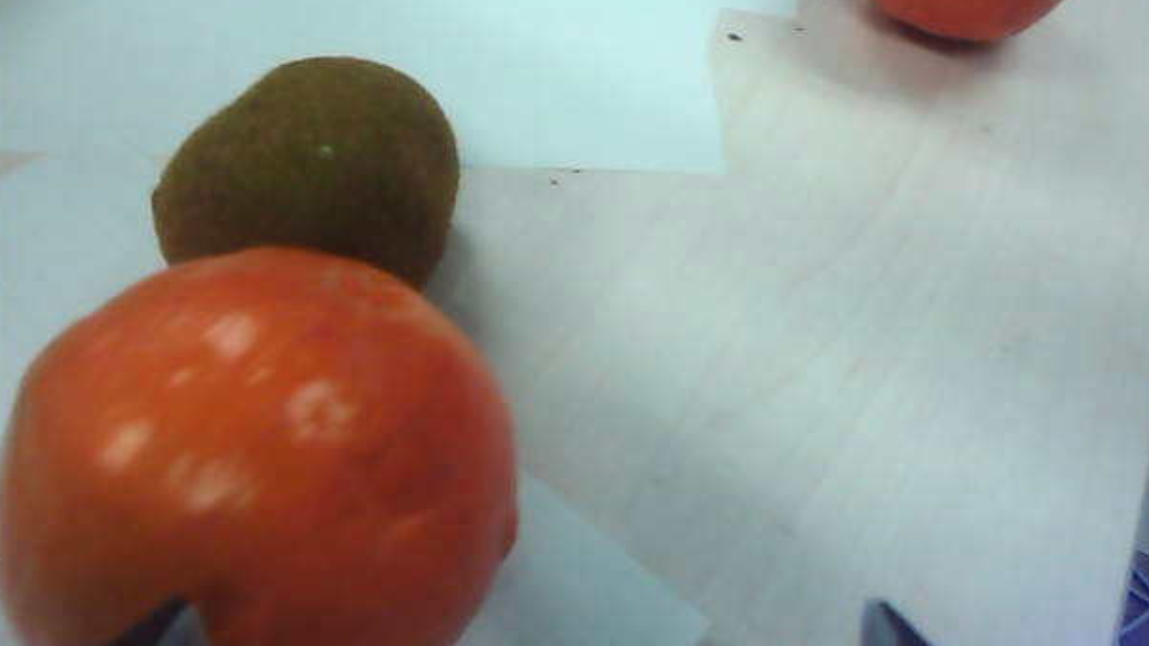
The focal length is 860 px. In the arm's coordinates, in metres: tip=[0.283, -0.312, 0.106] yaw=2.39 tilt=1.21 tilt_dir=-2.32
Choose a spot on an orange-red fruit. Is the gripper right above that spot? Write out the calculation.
Orange-red fruit: pixel (255, 475)
Spot straight below the gripper: below the image
Gap right in the image ≈ -0.034 m
Gap up in the image ≈ 0.016 m
Image right, in the arm's axes = (cos(yaw), sin(yaw)) = (cos(2.39), sin(2.39)) = (-0.731, 0.683)
Image up, in the arm's axes = (-sin(yaw), cos(yaw)) = (-0.683, -0.731)
Move = gap right × image right + gap up × image up = -0.034 × (-0.731, 0.683) + 0.016 × (-0.683, -0.731) = (0.014, -0.035) m
Goal = tip + move = (0.283, -0.312) + (0.014, -0.035) = (0.297, -0.347) m
Distance to move = √(0.014² + (-0.035)²) = 0.038 m
Lined up (within 0.02 m)? 0.038 ≥ 0.02, so no
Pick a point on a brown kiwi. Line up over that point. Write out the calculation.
Brown kiwi: pixel (312, 170)
Spot straight below the gripper: below the image
Gap right in the image ≈ -0.052 m
Gap up in the image ≈ 0.094 m
Image right, in the arm's axes = (cos(yaw), sin(yaw)) = (cos(2.39), sin(2.39)) = (-0.731, 0.683)
Image up, in the arm's axes = (-sin(yaw), cos(yaw)) = (-0.683, -0.731)
Move = gap right × image right + gap up × image up = -0.052 × (-0.731, 0.683) + 0.094 × (-0.683, -0.731) = (-0.026, -0.104) m
Goal = tip + move = (0.283, -0.312) + (-0.026, -0.104) = (0.257, -0.416) m
Distance to move = √((-0.026)² + (-0.104)²) = 0.107 m
Lined up before the move (within 0.02 m)? 0.107 ≥ 0.02, so no
